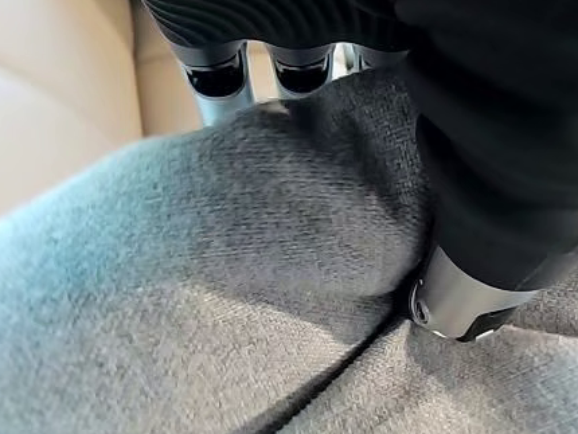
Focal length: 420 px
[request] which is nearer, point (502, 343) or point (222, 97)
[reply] Point (502, 343)
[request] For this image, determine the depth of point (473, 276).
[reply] 6.8 centimeters
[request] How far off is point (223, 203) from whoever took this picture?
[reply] 7.2 centimeters
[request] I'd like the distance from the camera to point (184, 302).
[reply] 7.2 centimeters
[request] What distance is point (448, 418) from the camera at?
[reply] 7.6 centimeters
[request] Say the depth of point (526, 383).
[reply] 7.9 centimeters
